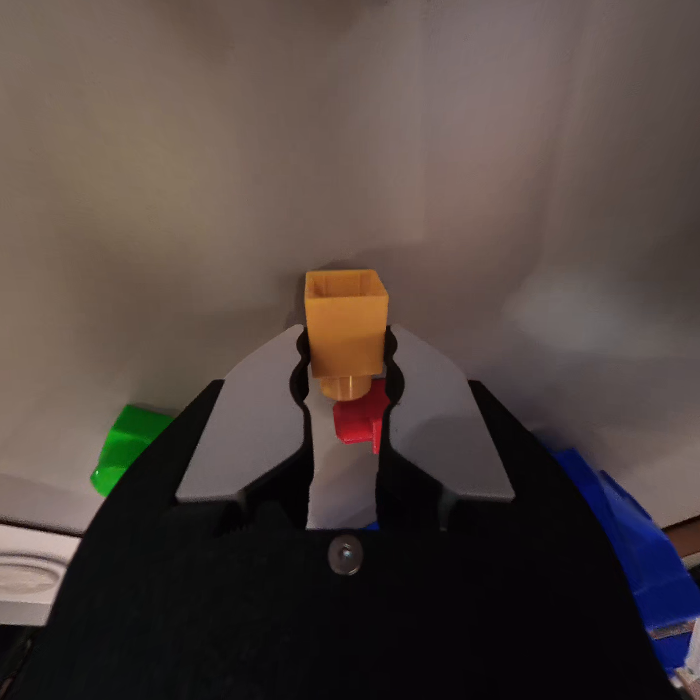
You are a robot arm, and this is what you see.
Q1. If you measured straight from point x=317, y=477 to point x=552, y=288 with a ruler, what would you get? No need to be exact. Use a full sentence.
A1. The distance separating point x=317, y=477 and point x=552, y=288 is roughly 0.21 meters.

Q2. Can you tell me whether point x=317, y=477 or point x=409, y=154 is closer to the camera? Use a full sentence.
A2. For point x=317, y=477 versus point x=409, y=154, closer to the camera is point x=409, y=154.

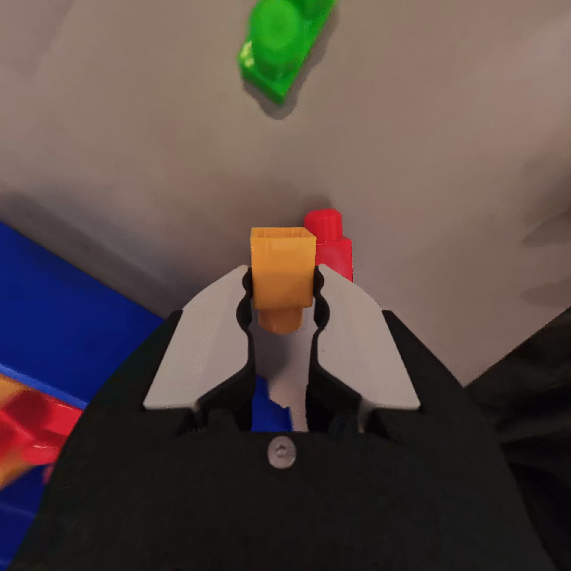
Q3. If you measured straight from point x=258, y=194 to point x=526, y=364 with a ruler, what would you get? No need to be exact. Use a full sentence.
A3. The distance separating point x=258, y=194 and point x=526, y=364 is roughly 0.41 meters.

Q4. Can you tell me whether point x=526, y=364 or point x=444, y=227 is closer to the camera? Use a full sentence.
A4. For point x=526, y=364 versus point x=444, y=227, closer to the camera is point x=444, y=227.

